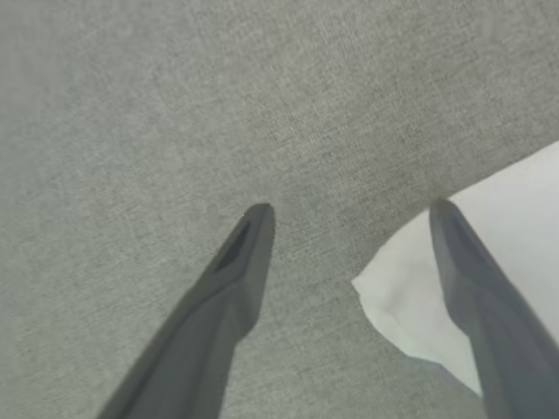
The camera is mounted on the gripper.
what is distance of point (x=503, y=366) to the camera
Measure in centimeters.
Roughly 6.0 centimeters.
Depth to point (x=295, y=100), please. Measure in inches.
Roughly 6.0 inches.
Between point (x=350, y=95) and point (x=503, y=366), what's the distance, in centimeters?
Roughly 10.9 centimeters.
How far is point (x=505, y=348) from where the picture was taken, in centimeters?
Roughly 6.1 centimeters.
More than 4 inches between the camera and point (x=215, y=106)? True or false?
True.
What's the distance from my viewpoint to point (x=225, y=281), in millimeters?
Roughly 86 millimeters.
